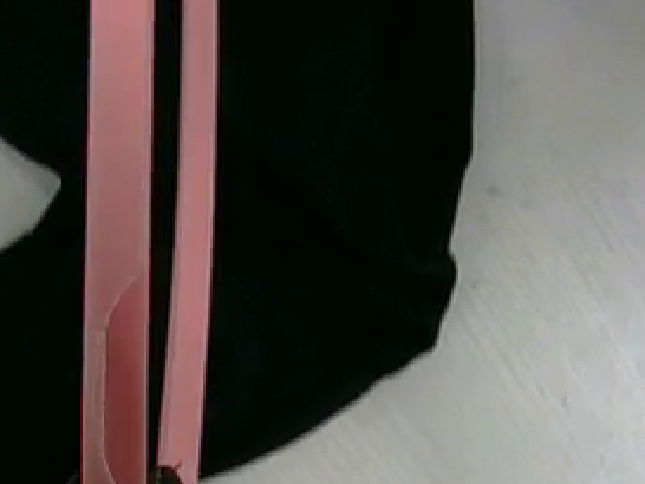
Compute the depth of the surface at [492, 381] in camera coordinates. It's about 35 centimetres away.
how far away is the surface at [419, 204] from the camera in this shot It's 34 centimetres away.
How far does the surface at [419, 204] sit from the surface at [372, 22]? ~7 centimetres
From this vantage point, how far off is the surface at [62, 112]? Roughly 33 centimetres.
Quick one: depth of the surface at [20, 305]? 34 centimetres or so.
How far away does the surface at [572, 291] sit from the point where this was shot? Approximately 35 centimetres.
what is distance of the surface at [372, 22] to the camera About 34 centimetres from the camera.
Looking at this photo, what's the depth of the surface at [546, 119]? Roughly 36 centimetres from the viewpoint.
